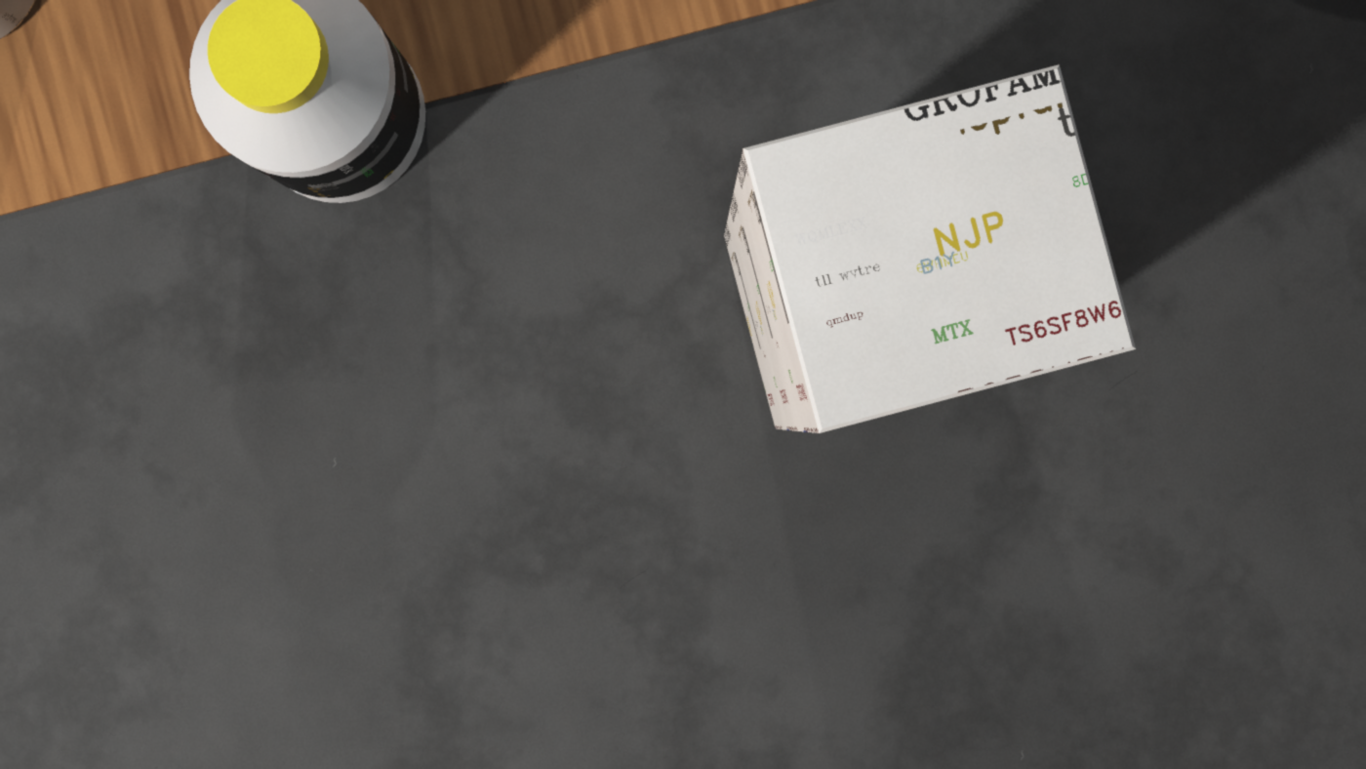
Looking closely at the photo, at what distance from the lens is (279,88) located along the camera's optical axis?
543 mm

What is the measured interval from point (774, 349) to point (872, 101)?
151 mm

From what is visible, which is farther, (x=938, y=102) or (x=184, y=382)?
(x=184, y=382)

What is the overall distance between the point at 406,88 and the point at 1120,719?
0.30 meters

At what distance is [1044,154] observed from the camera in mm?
447

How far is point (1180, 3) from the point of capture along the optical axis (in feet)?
2.17

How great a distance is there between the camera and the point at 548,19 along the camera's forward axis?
25.99 inches

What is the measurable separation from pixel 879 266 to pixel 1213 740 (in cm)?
28.3

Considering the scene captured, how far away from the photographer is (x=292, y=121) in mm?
561

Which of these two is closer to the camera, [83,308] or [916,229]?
[916,229]

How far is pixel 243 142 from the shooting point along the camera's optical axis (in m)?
0.57

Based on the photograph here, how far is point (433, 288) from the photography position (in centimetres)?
66.1

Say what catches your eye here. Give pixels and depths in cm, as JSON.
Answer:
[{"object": "bottle", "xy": [308, 95], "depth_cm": 55.1}]

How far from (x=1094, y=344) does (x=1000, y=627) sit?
230 mm

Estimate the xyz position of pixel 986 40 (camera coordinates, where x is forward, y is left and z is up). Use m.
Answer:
(0.662, -0.098, 0.111)

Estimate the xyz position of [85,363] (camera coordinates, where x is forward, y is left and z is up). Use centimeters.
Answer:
(66.0, 19.2, 0.7)

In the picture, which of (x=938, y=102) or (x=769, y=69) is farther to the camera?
(x=769, y=69)

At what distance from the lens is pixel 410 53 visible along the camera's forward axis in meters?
0.66
